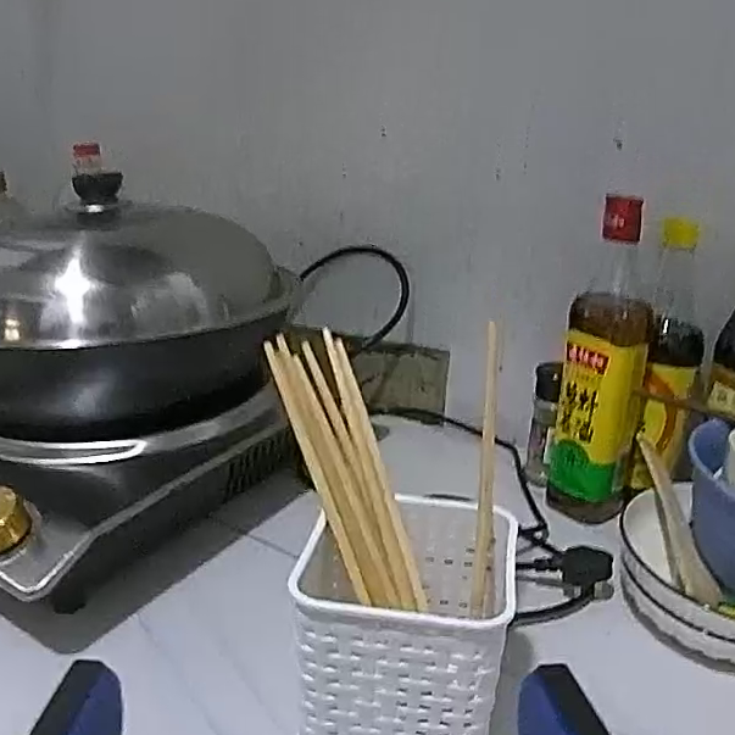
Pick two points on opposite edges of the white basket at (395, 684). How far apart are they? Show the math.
Physical size ≈ 9.0 cm
Opposite edges: (298, 625), (501, 653)
Apparent size = √((501 − 298)² + (653 − 625)²) = 205 px
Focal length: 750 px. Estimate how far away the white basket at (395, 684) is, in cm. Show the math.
Depth = focal length × physical size / apparent size = 750 × 9.0 / 205 = 32.9 cm
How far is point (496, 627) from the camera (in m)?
0.30
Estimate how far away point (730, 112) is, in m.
0.50
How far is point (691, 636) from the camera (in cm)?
42.2
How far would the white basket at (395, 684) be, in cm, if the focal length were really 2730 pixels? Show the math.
Depth = focal length × physical size / apparent size = 2730 × 9.0 / 205 = 119.9 cm
